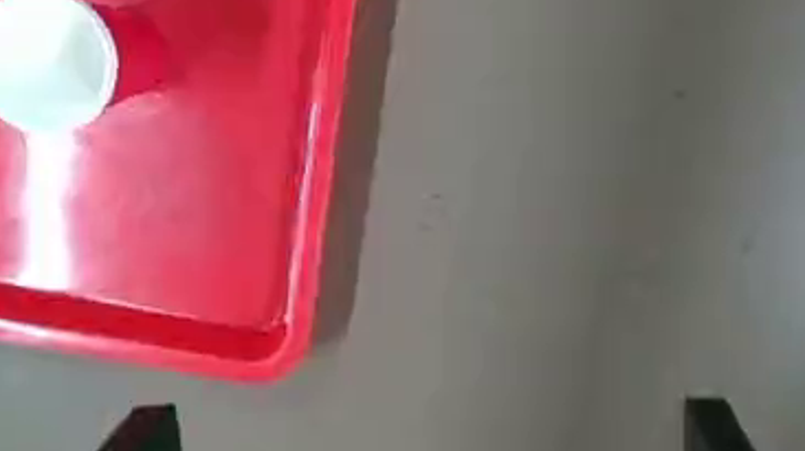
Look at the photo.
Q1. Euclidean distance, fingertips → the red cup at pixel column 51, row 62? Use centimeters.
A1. 34.5 centimeters

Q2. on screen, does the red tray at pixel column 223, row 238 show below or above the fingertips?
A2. Above

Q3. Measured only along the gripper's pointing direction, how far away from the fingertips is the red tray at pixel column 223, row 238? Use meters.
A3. 0.377 meters

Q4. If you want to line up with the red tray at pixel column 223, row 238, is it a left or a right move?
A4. Left

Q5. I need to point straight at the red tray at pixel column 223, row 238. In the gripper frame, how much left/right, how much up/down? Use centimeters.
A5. Left 16.0 centimeters, then down 7.3 centimeters

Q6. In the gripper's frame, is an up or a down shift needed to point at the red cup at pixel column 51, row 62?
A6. Up

